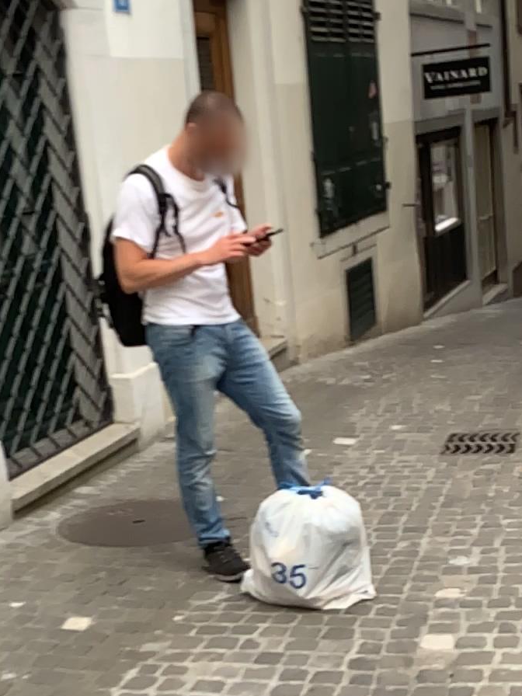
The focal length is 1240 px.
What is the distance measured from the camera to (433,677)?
344 cm

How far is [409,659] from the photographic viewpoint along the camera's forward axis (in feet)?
11.8

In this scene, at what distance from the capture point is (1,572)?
187 inches

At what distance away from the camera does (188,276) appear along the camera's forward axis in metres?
4.29

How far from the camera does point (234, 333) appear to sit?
14.4 ft

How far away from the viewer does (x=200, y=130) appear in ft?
14.1

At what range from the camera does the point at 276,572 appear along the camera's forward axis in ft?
13.4
